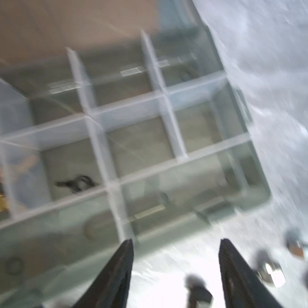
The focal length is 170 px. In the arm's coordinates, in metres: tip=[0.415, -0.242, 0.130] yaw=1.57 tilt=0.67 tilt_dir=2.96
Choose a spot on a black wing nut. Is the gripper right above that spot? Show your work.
Black wing nut: at (77, 183)
Spot straight below the gripper: (161, 216)
Error right in the image ≈ -0.096 m
Error up in the image ≈ 0.036 m
Image right, in the arm's axes = (cos(yaw), sin(yaw)) = (cos(1.57), sin(1.57)) = (0.001, 1.000)
Image up, in the arm's axes = (-sin(yaw), cos(yaw)) = (-1.000, 0.001)
Move = error right × image right + error up × image up = -0.096 × (0.001, 1.000) + 0.036 × (-1.000, 0.001) = (-0.036, -0.096) m
Target = tip + move = (0.415, -0.242) + (-0.036, -0.096) = (0.379, -0.338) m
Length of the move = √((-0.036)² + (-0.096)²) = 0.103 m
Lined up (within 0.02 m)? 0.103 ≥ 0.02, so no
